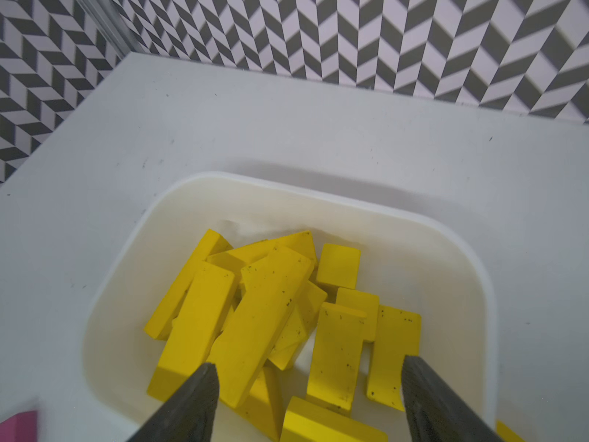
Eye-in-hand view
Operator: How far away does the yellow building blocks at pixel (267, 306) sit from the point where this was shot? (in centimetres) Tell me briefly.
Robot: Roughly 16 cm from the viewpoint.
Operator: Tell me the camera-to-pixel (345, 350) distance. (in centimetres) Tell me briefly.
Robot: It's about 15 cm away.
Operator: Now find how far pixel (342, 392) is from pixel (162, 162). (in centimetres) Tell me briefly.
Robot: Just about 31 cm.
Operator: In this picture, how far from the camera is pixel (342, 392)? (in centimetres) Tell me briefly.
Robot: Around 14 cm.
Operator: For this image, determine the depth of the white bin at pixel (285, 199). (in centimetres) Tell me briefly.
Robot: 19 cm.
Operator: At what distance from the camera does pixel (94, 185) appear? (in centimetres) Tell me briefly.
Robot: Roughly 31 cm.
